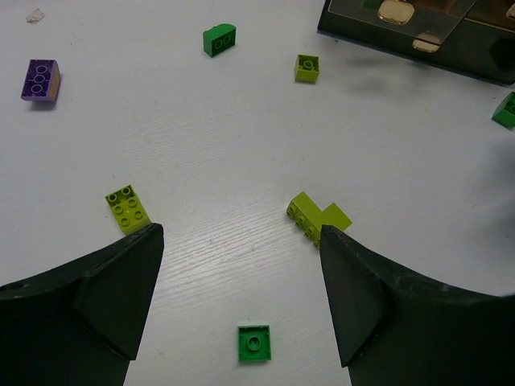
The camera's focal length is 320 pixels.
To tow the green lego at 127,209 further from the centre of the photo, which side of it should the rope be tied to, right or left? left
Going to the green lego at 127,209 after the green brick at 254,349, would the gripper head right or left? left
